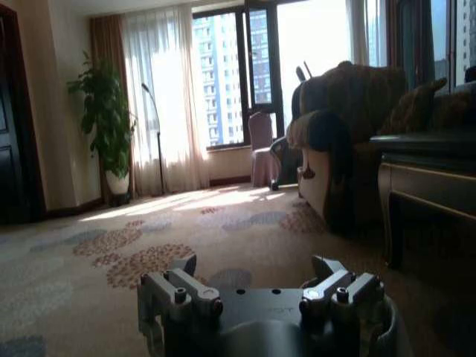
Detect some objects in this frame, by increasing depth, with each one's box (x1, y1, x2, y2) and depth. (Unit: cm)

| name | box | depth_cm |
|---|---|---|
| dark wooden table | [370, 129, 476, 268] | 89.8 |
| patterned cushion | [379, 78, 447, 135] | 180.7 |
| upholstered sofa | [286, 62, 406, 231] | 227.1 |
| dark wooden door | [0, 17, 28, 222] | 329.3 |
| green potted plant | [68, 52, 135, 195] | 343.8 |
| brown curtain | [419, 0, 435, 83] | 354.8 |
| brown curtain | [386, 0, 399, 67] | 374.9 |
| pink chair | [248, 112, 280, 187] | 378.7 |
| sheer white curtain | [346, 0, 387, 66] | 395.6 |
| brown curtain | [90, 15, 135, 203] | 401.4 |
| sheer white curtain | [123, 6, 209, 195] | 414.8 |

